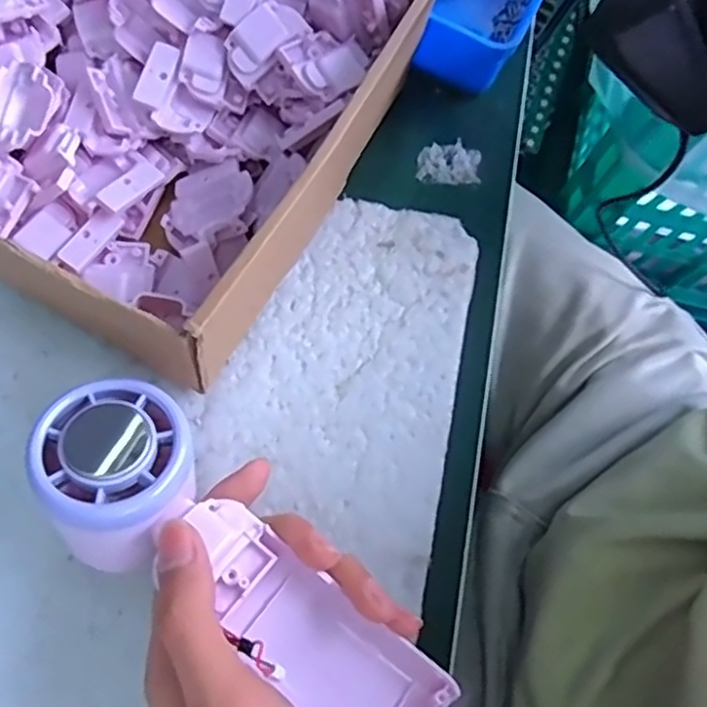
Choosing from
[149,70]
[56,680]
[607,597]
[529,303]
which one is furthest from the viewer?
[529,303]

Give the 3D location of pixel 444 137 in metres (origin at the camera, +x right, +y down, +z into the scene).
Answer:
(0.045, -0.109, 0.353)

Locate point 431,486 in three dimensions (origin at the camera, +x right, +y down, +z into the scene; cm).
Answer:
(3.2, 5.6, 30.0)

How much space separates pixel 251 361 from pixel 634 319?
305 mm

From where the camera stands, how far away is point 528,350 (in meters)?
0.493

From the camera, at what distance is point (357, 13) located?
0.978ft

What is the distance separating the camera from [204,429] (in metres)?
0.294

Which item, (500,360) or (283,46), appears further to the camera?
(500,360)

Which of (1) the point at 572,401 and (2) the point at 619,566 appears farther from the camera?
(1) the point at 572,401

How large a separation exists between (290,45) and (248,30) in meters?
0.019

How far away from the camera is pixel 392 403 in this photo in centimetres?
30.7

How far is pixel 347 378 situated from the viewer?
1.013 ft

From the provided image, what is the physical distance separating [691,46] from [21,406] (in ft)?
0.990

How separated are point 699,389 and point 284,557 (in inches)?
13.37

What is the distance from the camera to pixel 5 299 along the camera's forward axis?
29.7cm

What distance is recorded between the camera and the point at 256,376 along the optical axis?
0.303 metres

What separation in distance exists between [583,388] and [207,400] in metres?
0.286

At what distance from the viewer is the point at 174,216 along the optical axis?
11.89 inches

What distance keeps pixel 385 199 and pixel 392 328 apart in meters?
0.065

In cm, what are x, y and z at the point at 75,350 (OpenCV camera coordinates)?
(-12.3, -0.2, 29.5)

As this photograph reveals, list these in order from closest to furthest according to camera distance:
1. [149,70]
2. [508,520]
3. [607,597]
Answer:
[149,70] < [607,597] < [508,520]

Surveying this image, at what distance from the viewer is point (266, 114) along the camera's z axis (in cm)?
31.5

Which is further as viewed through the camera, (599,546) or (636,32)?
(599,546)
